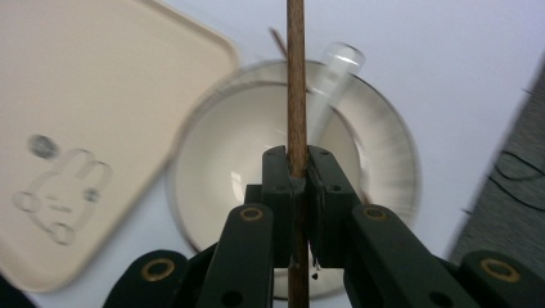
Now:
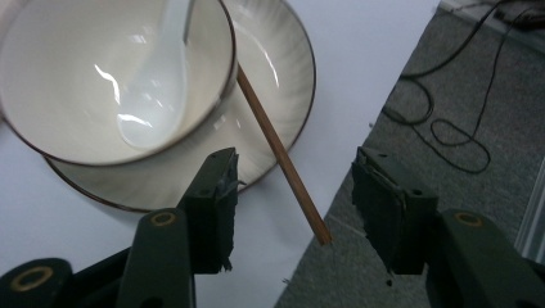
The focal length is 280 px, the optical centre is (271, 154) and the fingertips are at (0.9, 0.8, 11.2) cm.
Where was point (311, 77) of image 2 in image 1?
[413, 172]
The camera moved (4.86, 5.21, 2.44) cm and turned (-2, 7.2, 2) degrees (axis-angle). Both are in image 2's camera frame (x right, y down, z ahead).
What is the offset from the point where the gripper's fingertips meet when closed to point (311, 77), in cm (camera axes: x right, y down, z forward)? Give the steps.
Match in image 1: (413, 172)
Lens distortion: small
Corrected for the turn = (413, 172) rotated by (2, -7.2, -2) degrees = (371, 157)
Shift in y = 157 - 77 = 80 px
Pixels from centre = 157 - 154 = 3 px
Depth = (focal length * move down - pixels from centre * move ahead) / shift = (280 * 5.21 - 3 * 2.44) / 80 = (1458.8 - 7.32) / 80 = 1451.48 / 80 = 18.1 cm
Right of the camera = (x - centre x) * depth / focal length = (311 - 271) * 18.1 / 280 = 2.6 cm
Down from the camera = (y - centre y) * depth / focal length = (77 - 154) * 18.1 / 280 = -5.0 cm
From the fingertips = (right, down, depth) - fingertips = (2.6, -5.0, 18.1) - (0.9, 0.8, 11.2) = (1.7, -5.8, 6.9) cm
Between the fingers? no
